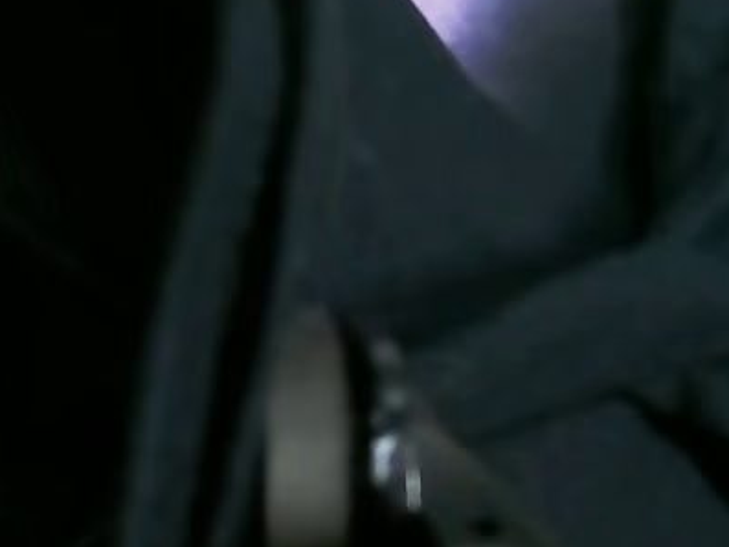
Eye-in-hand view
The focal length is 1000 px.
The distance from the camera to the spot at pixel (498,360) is 176 mm.
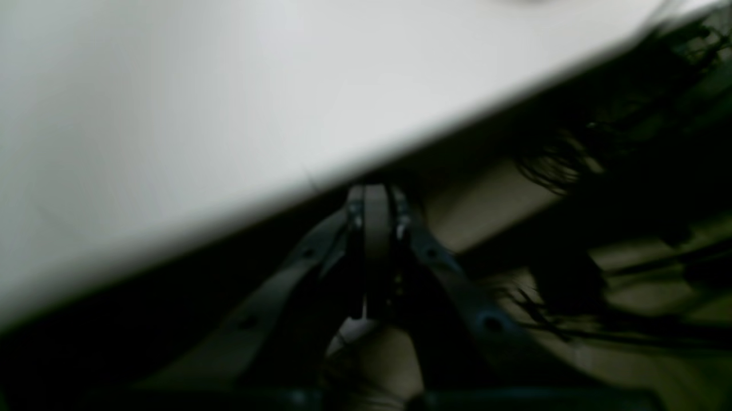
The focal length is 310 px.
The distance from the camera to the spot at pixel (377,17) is 161 mm.
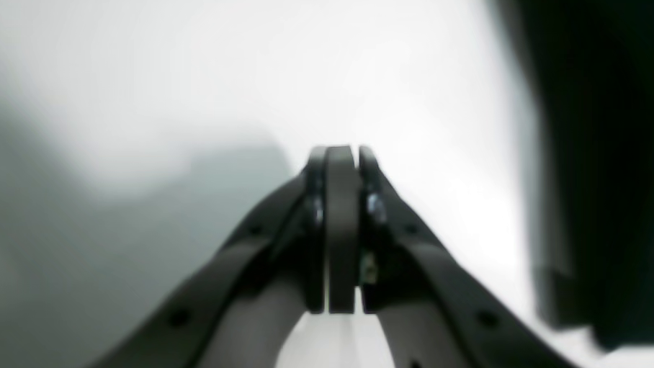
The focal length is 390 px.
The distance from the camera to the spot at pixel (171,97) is 162 mm.
